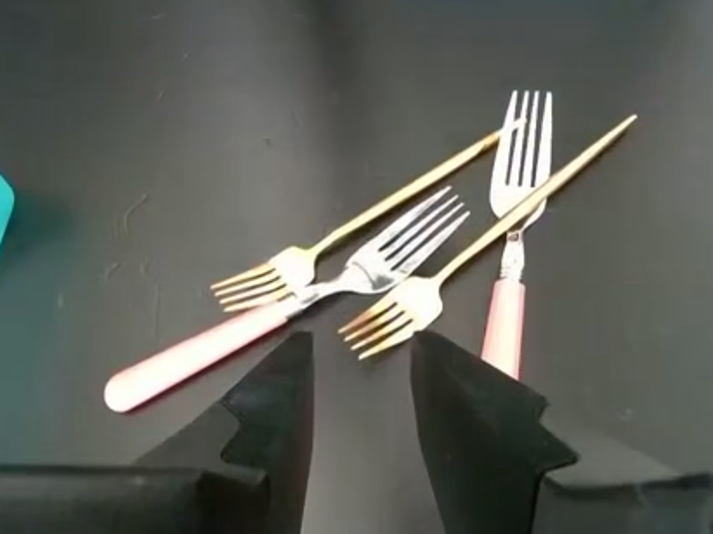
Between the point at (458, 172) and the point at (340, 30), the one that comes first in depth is the point at (458, 172).
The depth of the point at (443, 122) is 0.312 metres.
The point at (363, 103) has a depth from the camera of 0.325 metres.
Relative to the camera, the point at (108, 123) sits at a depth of 0.346 metres.
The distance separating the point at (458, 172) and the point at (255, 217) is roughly 0.110 metres.
